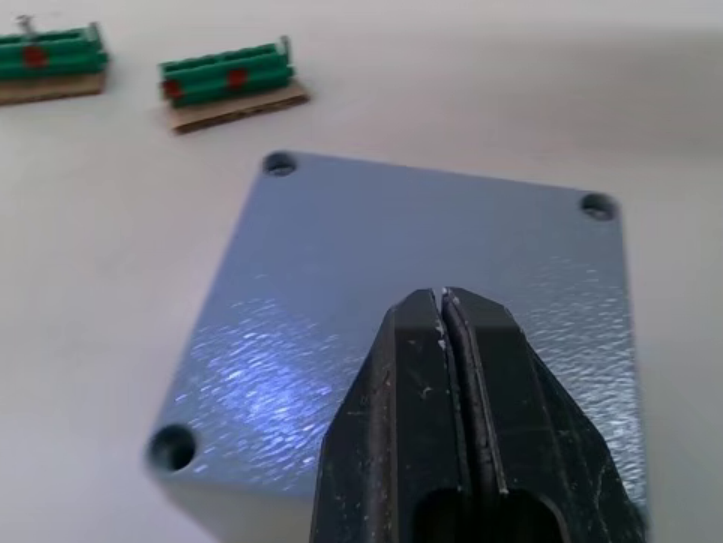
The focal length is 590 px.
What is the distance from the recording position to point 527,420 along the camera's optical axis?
64mm

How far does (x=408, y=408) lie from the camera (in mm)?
66

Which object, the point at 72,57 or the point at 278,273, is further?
the point at 72,57

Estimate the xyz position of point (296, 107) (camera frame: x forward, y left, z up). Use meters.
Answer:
(0.221, 0.024, 0.061)

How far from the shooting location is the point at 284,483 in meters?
0.09

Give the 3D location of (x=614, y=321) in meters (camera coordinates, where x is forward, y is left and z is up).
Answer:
(0.111, -0.048, -0.010)

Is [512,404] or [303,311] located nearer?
[512,404]

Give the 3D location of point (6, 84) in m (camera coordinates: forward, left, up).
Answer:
(0.220, 0.132, 0.069)

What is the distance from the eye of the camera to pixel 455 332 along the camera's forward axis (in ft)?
0.27

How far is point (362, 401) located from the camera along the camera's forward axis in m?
0.07

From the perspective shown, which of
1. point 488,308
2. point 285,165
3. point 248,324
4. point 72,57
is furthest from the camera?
point 72,57

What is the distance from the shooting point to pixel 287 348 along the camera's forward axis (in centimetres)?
10.7

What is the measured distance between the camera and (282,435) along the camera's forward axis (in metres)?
0.10

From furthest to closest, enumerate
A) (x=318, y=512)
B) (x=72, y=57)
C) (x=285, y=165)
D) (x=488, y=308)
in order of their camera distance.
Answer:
1. (x=72, y=57)
2. (x=285, y=165)
3. (x=488, y=308)
4. (x=318, y=512)

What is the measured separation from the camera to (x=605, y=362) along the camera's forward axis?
104mm

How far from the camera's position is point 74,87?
0.22 metres

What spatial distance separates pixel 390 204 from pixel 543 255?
0.03 meters

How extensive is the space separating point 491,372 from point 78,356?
0.13 meters

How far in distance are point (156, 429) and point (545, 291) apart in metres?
0.07

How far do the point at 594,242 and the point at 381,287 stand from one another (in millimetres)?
45

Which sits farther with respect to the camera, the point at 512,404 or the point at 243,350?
the point at 243,350

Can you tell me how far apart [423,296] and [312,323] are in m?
0.02
